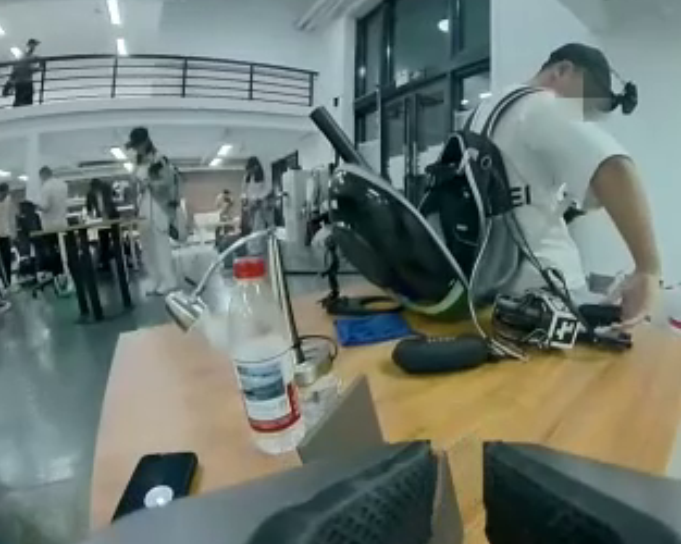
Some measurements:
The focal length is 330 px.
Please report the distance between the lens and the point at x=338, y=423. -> 0.6 feet
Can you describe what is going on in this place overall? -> This is a large indoor workspace with white walls, a wooden table in front and a railed balcony above. A person in a white shirt and dark cap, wearing a backpack and a head-mounted device, is at the table among various pieces of equipment. Several other people are standing around in the background.
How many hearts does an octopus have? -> An octopus has three hearts.
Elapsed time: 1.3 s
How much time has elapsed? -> The elapsed time is 1.3 s.
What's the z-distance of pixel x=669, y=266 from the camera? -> 5.6 feet
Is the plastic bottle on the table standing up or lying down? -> Standing upright.
